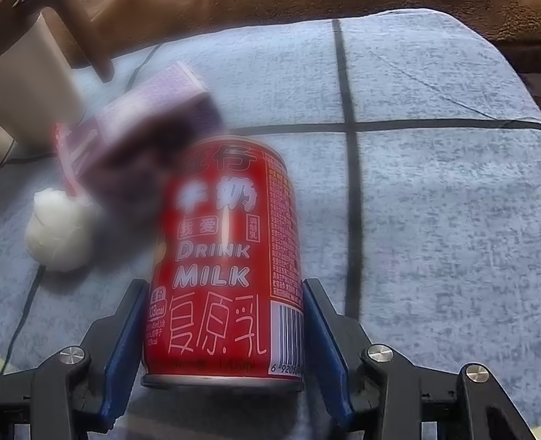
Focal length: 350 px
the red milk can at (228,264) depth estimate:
9.4cm
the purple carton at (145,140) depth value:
13.4cm
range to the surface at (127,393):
7.7cm
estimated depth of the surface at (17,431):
10.8cm
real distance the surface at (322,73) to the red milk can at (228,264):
15.7cm
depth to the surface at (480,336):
10.7cm
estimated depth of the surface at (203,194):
10.5cm
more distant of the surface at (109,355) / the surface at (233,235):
the surface at (233,235)
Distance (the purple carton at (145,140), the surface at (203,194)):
4.9cm
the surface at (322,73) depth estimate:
20.3cm
